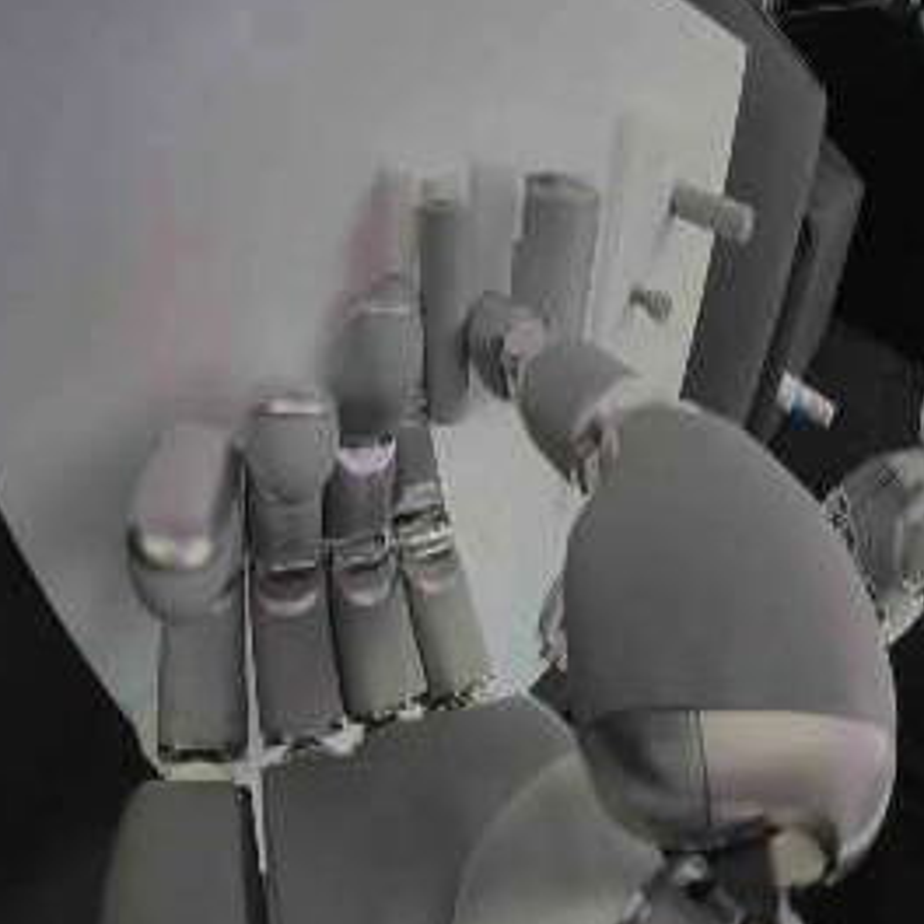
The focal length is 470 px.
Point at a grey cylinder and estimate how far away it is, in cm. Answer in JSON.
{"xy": [561, 211], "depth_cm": 13.8}
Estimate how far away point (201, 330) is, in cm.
10.0
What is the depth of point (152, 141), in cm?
7.7
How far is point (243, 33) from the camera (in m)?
0.082
